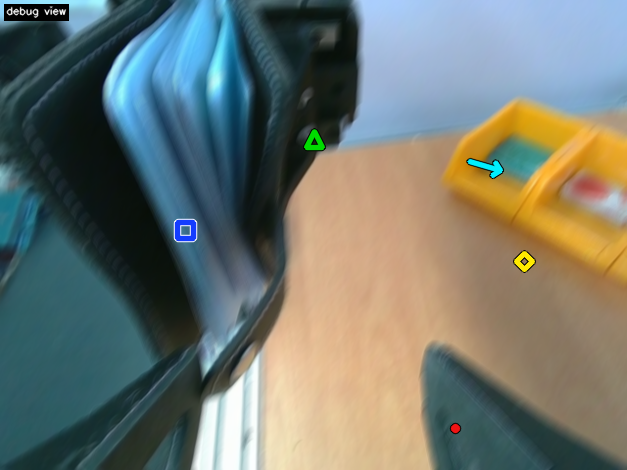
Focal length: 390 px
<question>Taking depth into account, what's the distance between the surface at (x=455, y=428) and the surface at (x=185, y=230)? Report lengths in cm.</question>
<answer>7.5 cm</answer>
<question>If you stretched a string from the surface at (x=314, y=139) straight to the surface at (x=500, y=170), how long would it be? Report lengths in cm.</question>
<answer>50.8 cm</answer>
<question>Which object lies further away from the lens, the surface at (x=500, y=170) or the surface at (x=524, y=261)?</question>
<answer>the surface at (x=500, y=170)</answer>
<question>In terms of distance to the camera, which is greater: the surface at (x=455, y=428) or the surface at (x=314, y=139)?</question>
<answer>the surface at (x=314, y=139)</answer>
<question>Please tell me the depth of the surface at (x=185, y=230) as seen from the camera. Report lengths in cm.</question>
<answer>9.6 cm</answer>
